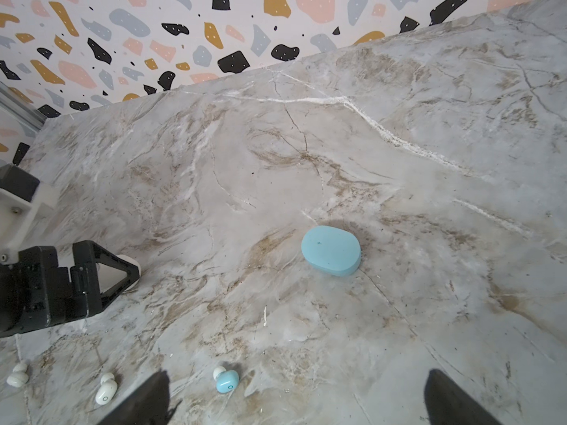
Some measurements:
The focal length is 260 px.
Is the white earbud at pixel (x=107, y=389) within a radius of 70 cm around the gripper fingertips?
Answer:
Yes.
